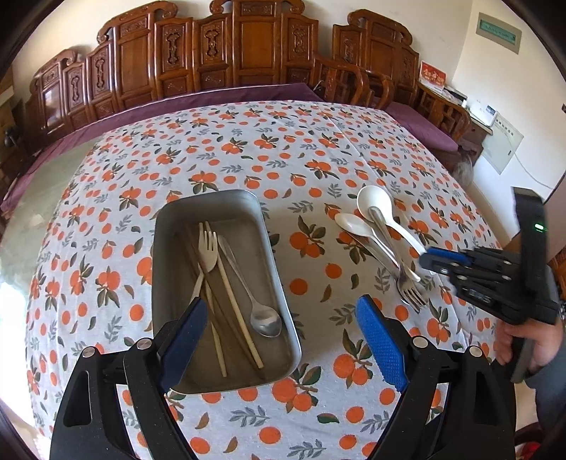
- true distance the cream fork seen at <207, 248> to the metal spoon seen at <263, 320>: 4.6 inches
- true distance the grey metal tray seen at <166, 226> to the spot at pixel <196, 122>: 14.8 inches
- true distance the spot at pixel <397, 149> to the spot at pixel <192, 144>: 19.5 inches
